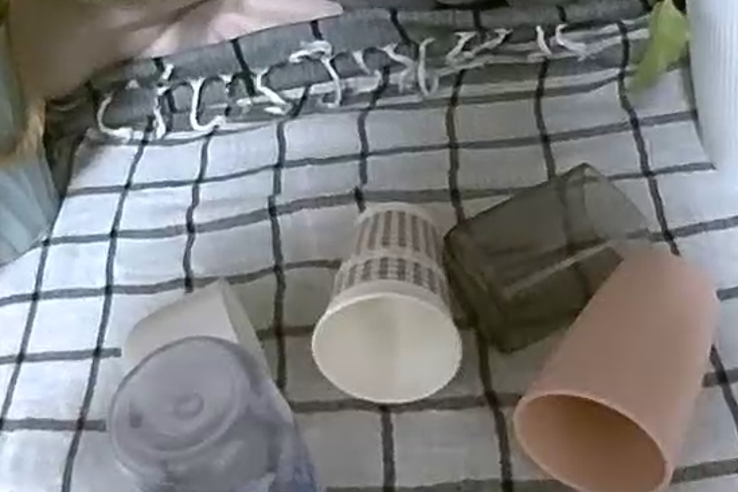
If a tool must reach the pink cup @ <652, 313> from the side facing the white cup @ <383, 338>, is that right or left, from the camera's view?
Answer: Left
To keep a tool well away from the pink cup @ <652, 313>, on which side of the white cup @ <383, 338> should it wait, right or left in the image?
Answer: Left
